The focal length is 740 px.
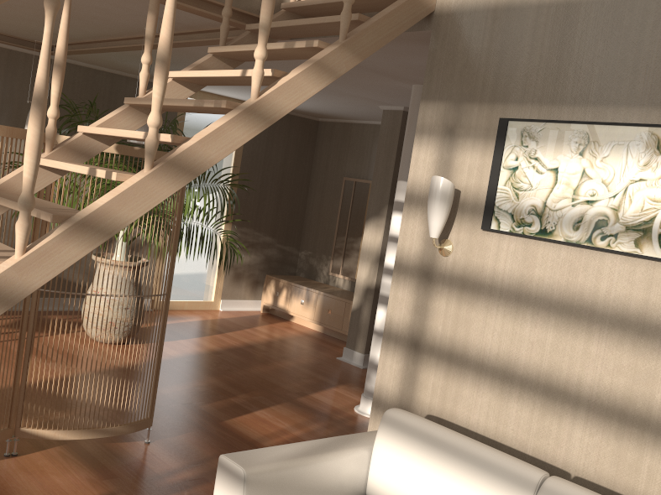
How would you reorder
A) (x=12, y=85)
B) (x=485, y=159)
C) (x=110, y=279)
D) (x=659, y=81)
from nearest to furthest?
1. (x=659, y=81)
2. (x=485, y=159)
3. (x=110, y=279)
4. (x=12, y=85)

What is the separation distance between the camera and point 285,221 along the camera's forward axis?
29.6 ft

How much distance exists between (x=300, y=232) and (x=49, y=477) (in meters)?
5.84

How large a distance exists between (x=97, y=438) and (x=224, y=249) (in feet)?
14.5

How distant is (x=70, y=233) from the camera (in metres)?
2.50

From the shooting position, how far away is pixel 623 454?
2758mm

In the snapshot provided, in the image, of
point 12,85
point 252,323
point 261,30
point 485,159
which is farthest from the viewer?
point 252,323

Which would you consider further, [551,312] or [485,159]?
[485,159]

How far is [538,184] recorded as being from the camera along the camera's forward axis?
10.0 feet

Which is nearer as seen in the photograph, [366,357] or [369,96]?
[369,96]

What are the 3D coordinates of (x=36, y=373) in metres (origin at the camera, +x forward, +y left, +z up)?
(5.17, 2.04, -0.88)

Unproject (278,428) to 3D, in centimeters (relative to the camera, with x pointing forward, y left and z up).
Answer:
(483, 34, -117)

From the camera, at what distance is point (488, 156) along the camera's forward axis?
3261 mm

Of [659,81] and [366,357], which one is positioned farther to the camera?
[366,357]

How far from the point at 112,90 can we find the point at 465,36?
4797 mm

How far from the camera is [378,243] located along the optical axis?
6810mm

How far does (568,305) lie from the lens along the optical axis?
2.95m

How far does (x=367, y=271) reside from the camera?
689 cm

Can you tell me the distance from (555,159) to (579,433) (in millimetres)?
1075

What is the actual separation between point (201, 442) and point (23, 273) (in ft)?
7.33

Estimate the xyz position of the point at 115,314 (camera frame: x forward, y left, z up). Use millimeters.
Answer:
(6123, 1772, -549)

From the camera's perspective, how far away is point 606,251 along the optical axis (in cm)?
282

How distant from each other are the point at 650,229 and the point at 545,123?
620 millimetres
